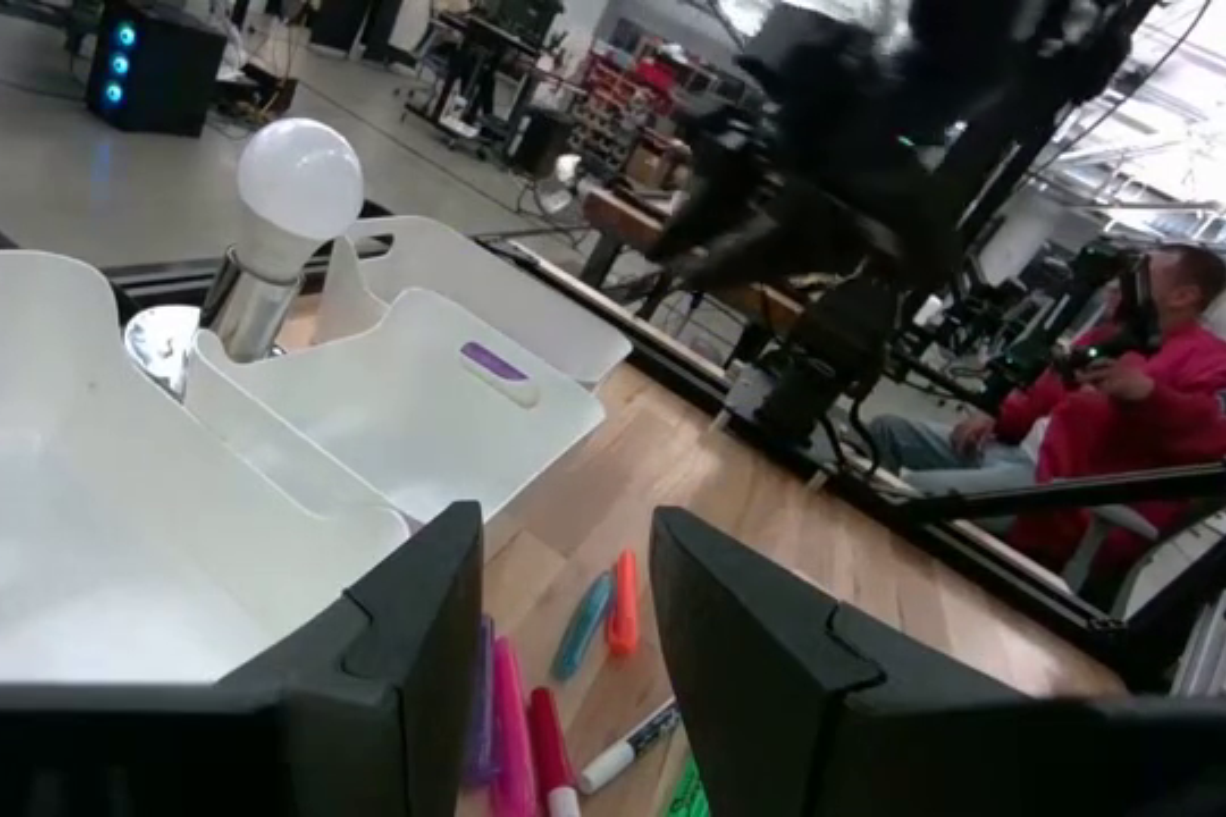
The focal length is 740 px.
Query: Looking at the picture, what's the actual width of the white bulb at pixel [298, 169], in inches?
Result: 2.1 in
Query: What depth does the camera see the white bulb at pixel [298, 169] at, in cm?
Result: 32.8 cm
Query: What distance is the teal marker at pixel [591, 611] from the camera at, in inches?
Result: 15.0 in
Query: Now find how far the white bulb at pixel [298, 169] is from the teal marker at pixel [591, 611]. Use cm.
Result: 25.7 cm
